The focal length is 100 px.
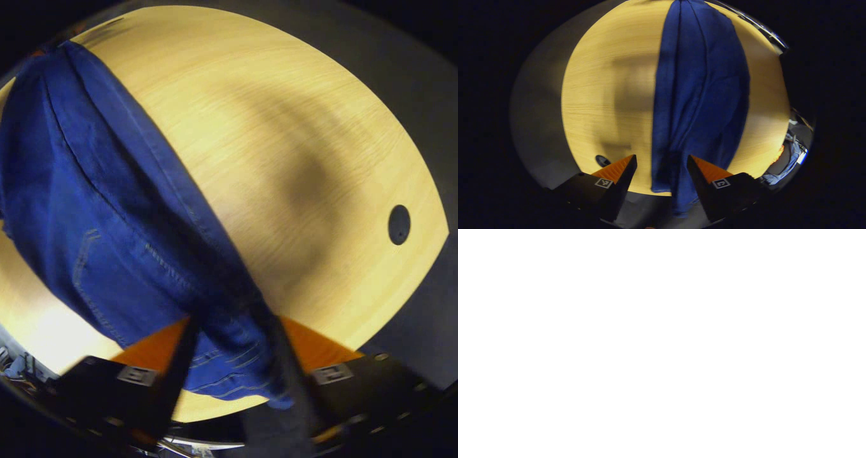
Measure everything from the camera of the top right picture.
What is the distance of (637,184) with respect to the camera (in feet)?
0.798

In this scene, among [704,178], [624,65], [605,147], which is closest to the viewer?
[704,178]

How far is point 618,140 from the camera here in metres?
0.205

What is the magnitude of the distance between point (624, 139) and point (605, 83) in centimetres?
14.2

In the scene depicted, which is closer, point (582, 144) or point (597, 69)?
point (597, 69)

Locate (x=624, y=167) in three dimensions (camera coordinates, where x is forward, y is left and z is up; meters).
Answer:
(0.109, 0.048, -0.074)

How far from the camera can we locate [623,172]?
0.097m

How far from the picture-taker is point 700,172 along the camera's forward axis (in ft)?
0.309

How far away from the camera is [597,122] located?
0.203m

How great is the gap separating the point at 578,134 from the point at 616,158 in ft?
0.475

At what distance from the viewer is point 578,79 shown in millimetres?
183

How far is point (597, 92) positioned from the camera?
185mm

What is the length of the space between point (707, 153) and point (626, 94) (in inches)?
8.18

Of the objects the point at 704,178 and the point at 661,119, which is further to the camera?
the point at 661,119

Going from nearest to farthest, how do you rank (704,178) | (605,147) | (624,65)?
(704,178), (624,65), (605,147)

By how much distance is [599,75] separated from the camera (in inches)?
6.89

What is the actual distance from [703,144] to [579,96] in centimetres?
31.5

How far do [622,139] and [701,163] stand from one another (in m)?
0.165

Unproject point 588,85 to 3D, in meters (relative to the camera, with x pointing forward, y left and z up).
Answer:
(0.184, 0.169, 0.081)

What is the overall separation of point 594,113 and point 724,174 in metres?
0.268

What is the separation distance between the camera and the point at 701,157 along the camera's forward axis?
0.181m

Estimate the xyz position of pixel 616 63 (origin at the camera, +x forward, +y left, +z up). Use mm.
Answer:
(165, 91, 120)
